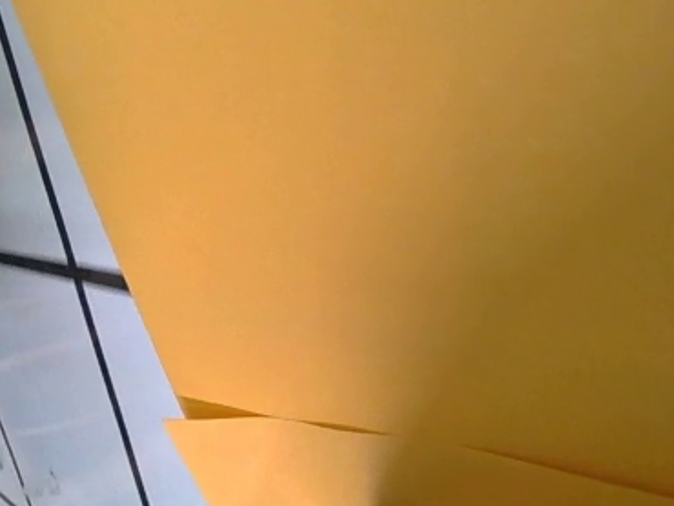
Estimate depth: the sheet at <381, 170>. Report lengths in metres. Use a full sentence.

The sheet at <381, 170> lies at roughly 0.073 m from the camera.

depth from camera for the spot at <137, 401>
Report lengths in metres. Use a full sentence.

The distance between the camera and the spot at <137, 401> comes out to 0.140 m.

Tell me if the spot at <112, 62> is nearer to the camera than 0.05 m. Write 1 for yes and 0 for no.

0

